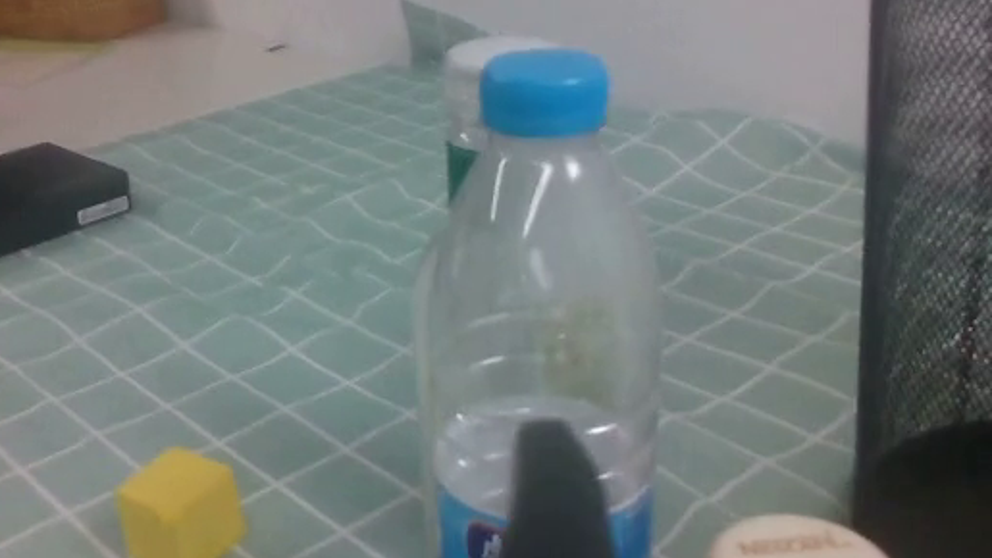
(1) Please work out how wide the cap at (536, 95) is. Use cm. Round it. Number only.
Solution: 3
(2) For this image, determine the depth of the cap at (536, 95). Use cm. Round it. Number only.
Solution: 27
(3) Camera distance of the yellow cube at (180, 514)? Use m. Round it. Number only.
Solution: 0.42
